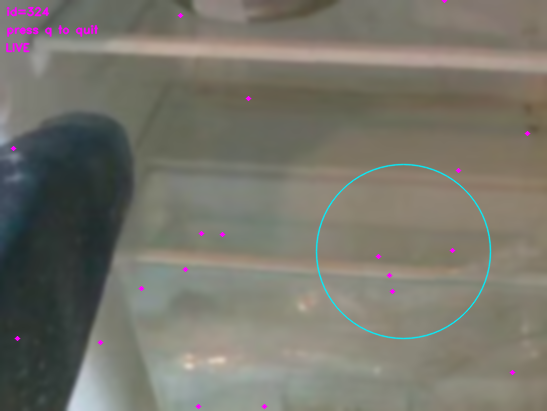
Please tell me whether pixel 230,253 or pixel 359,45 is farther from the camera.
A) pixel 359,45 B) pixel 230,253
B
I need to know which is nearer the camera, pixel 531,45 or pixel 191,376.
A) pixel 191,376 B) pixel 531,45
B
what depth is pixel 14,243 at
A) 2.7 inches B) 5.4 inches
A
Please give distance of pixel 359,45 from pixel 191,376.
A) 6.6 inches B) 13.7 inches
B
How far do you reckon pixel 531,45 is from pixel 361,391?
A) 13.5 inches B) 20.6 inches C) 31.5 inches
A
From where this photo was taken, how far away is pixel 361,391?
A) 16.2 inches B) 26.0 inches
B
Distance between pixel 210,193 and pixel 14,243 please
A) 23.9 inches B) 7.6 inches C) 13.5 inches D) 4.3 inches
A
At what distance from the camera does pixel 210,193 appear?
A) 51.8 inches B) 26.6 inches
B
